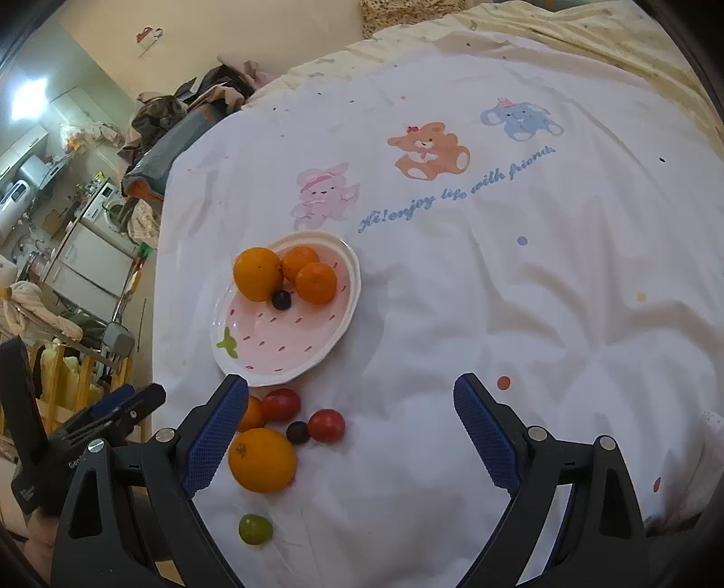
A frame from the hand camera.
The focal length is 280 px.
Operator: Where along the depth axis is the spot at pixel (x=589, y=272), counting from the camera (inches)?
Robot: 6.9 in
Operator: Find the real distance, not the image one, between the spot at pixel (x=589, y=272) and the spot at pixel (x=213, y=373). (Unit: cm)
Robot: 40.8 cm
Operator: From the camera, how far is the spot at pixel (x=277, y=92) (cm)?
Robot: 69.5 cm
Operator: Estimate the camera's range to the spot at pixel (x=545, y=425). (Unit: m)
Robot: 0.144 m
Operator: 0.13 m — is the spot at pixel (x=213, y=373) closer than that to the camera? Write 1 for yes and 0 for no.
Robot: 0
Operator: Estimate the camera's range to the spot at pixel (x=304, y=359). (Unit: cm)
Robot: 26.4 cm
